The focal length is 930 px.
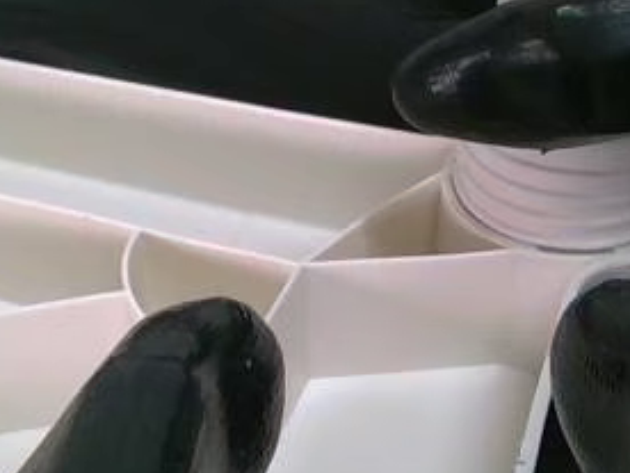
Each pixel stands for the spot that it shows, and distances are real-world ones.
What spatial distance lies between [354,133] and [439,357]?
0.06 metres

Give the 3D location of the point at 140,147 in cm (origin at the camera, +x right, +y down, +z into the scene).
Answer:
(-4.0, -2.0, 21.5)

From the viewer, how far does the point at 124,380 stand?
0.245 feet

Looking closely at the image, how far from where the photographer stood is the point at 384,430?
0.17 m

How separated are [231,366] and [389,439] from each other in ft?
0.30

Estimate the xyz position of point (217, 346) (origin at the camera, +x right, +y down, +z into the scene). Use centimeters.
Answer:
(-0.9, 1.0, 8.4)

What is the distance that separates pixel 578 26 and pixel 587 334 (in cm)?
6.7

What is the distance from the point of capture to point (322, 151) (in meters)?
0.20

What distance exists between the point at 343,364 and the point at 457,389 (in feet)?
0.07

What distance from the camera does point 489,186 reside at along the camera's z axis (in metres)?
0.18

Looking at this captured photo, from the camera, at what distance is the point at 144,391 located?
0.07 m

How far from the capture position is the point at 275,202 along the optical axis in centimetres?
21.2

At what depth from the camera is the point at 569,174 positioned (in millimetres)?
168

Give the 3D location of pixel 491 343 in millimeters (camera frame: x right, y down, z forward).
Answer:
(35, 22, 184)

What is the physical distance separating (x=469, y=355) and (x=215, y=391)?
113 millimetres

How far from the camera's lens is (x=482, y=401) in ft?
0.58

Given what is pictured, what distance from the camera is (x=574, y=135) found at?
0.492 ft
